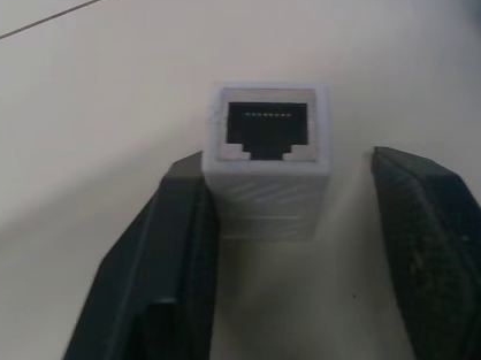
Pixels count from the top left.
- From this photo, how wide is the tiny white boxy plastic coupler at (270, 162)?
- 2.1 cm
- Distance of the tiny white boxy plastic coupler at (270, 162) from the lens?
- 7.5 cm
